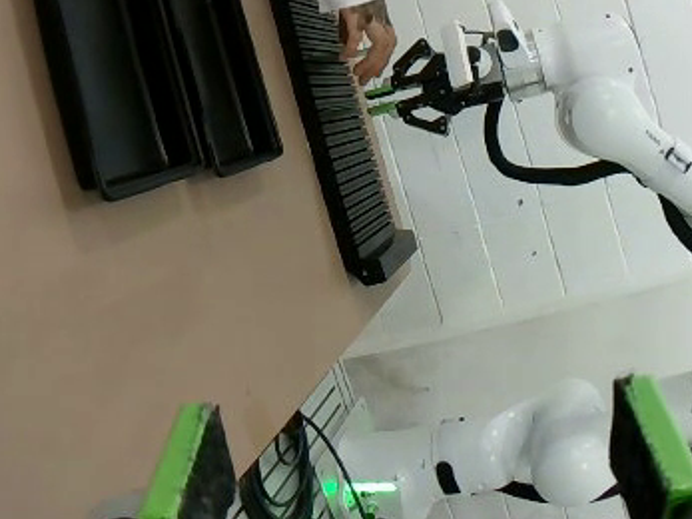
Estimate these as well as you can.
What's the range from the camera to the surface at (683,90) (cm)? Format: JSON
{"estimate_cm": 178.6}
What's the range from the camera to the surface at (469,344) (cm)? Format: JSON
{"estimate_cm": 206.7}
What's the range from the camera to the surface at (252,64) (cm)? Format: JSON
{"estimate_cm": 69.6}
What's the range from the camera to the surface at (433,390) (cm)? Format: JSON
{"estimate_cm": 212.6}
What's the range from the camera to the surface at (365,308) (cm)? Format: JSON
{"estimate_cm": 91.7}
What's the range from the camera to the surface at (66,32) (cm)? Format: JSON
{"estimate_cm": 43.9}
